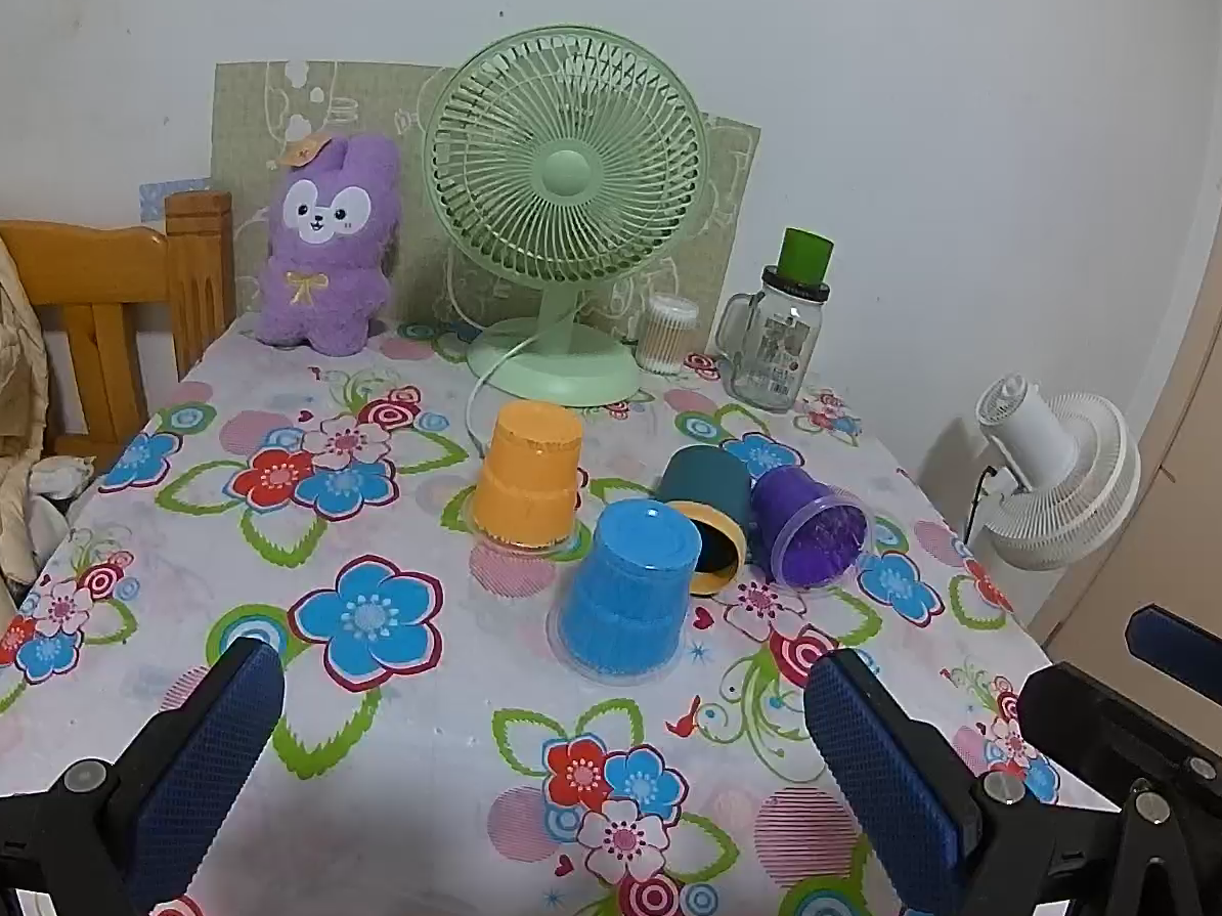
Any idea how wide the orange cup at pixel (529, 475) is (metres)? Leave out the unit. 0.057
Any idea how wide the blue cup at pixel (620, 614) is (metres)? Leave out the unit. 0.059
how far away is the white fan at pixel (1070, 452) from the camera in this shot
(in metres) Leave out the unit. 0.643
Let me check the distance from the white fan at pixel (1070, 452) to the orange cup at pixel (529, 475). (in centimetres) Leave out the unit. 79.6
